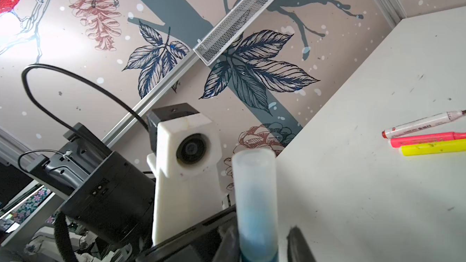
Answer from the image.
Operator: If the end effector travels 0.1 metres straight along where it's pointed, does it stop short of the pink marker at (397, 142)? Return a boolean.
Robot: true
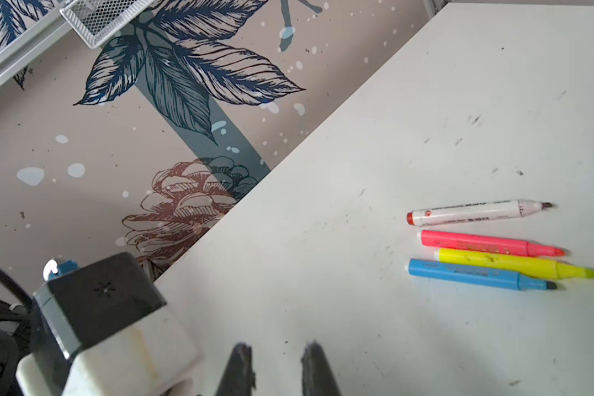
Operator: If the end effector travels 0.4 metres straight along where it's pointed, does it stop short of the blue pen at (502, 278)? Return a boolean.
Robot: false
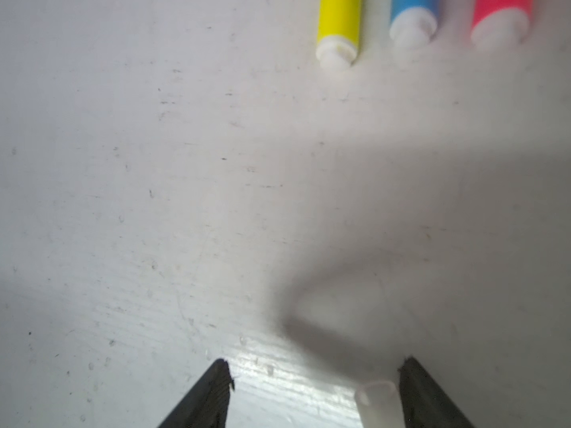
Operator: If the end effector travels 0.06 metres straight along where it's pointed, does it stop short of the translucent whitish pen cap at (414, 25)? Return a boolean.
Robot: false
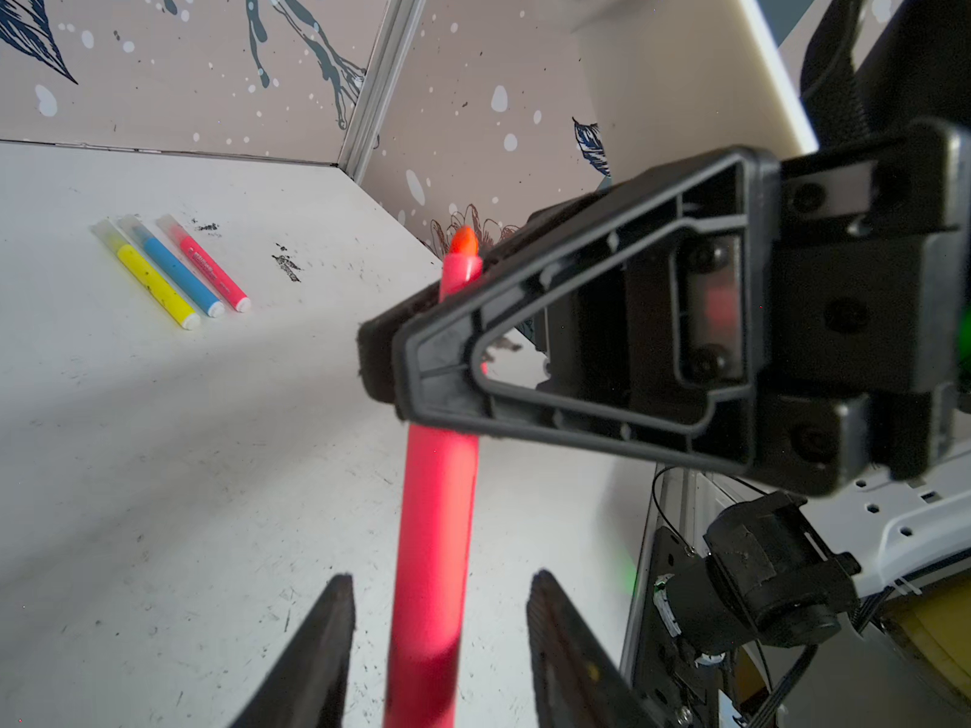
Operator: If the end effector travels 0.15 metres straight along where it's pointed, does it stop short of the yellow marker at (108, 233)? Return a boolean.
Robot: true
